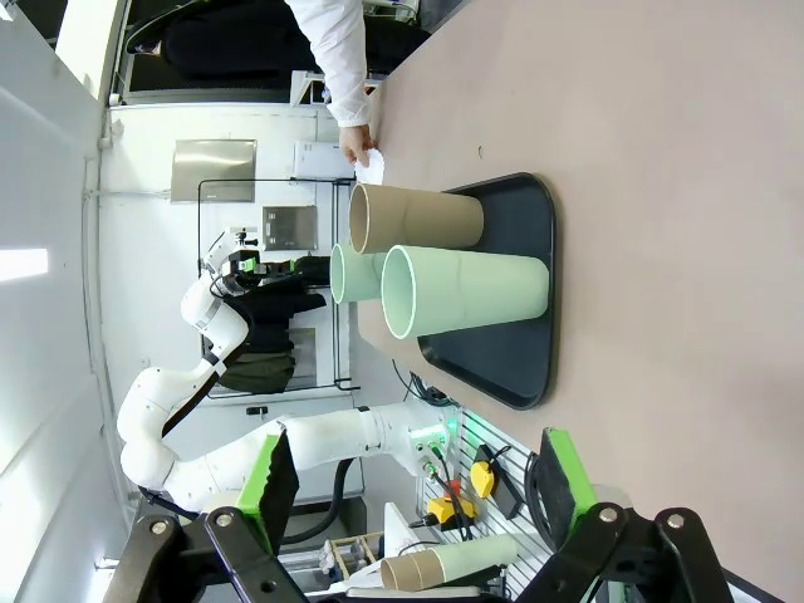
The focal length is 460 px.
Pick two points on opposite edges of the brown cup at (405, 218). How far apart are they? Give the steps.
Physical size: about 16.9 cm
Edges: (349, 218), (483, 218)
Size in the image = 483 - 349 = 134 px
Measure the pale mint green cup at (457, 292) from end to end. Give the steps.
Physical size: about 17.0 cm
Edges: (381, 292), (548, 292)
Size in the image = 548 - 381 = 167 px
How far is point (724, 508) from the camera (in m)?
0.258
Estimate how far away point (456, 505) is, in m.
0.912
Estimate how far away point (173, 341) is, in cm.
385.1
